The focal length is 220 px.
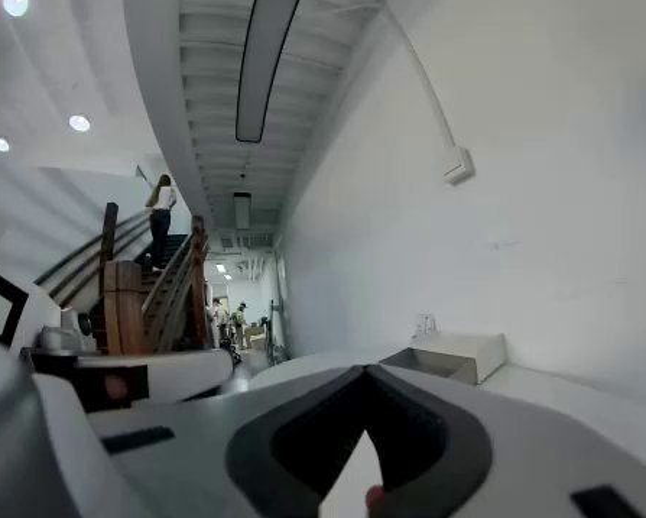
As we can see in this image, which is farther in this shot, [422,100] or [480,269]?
[422,100]

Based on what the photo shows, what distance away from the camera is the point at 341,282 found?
1.424 meters

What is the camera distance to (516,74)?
1.051 feet

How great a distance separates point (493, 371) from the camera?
15.96 inches

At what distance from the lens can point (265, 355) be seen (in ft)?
13.629

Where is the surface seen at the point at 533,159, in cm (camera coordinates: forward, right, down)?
(33.7, 48.1, -23.7)

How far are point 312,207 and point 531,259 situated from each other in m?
1.740

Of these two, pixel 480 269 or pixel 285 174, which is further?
pixel 285 174

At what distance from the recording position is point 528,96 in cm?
31.1

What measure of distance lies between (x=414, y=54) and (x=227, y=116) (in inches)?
66.53

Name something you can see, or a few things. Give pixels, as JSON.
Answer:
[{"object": "staircase", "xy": [138, 287]}]

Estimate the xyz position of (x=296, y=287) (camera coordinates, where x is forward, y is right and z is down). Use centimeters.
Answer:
(268.7, -32.0, 34.4)

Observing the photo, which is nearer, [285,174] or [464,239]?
[464,239]

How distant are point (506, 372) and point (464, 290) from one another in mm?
261

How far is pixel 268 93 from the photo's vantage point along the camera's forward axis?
114.8cm

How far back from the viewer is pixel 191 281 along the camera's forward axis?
2.798 meters

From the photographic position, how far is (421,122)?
2.225ft

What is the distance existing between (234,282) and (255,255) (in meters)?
0.692
